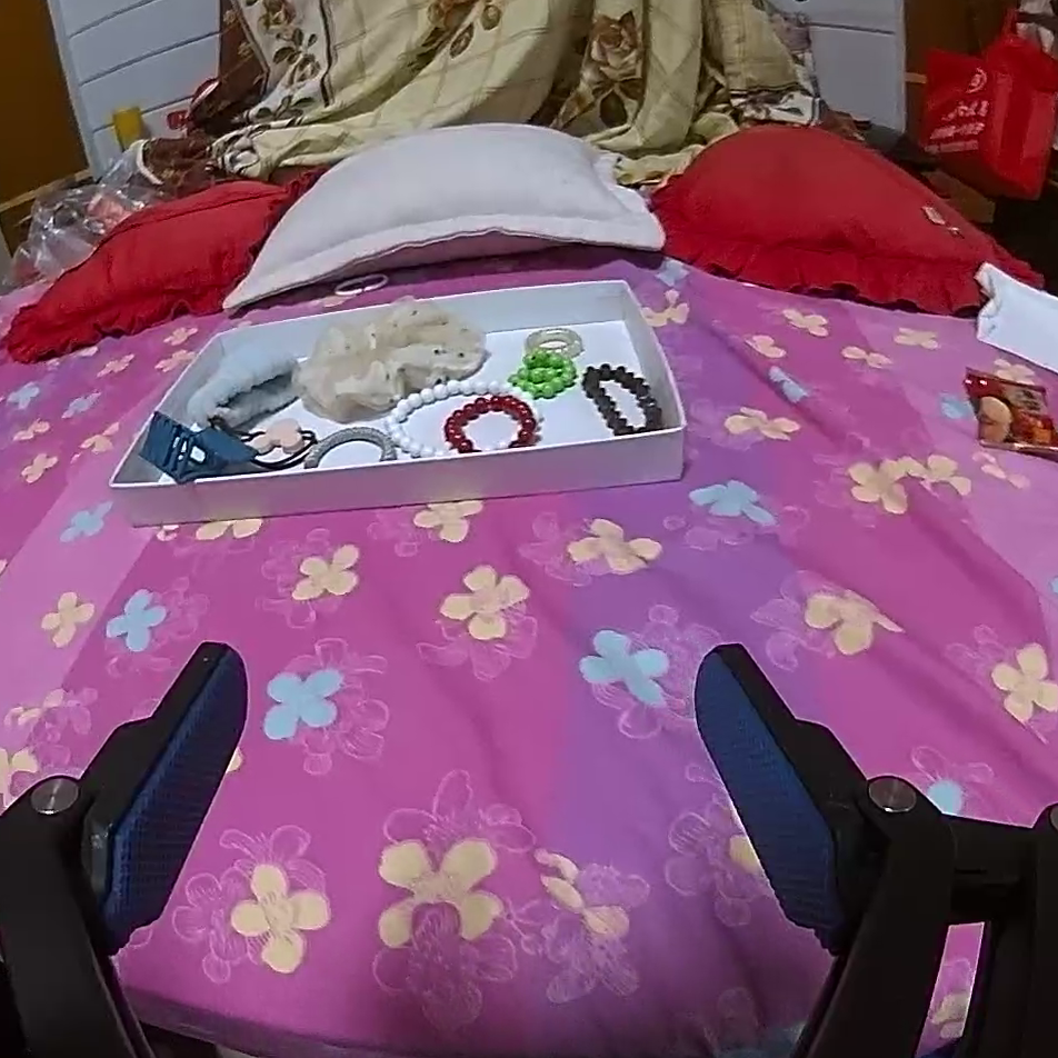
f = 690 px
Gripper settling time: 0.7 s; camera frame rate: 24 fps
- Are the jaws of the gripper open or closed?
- The jaws of the gripper are open.
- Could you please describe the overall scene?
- The photograph shows a bed with a pink and purple floral cover, on which a shallow white box holds beaded bracelets and hair accessories. Red and white pillows lie behind the box, and a patterned cloth is draped in the background. Two gripper jaws with blue pads extend into view from the lower edge.
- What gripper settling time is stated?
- 0.7 s
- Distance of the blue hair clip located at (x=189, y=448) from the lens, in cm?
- 36 centimeters
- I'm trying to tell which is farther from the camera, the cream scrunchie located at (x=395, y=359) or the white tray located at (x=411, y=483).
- the cream scrunchie
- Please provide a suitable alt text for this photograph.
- A gripper faces a shallow white box of bracelets and hair accessories on a floral bedspread, with pillows behind it.
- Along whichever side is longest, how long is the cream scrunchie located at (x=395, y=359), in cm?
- 13 centimeters
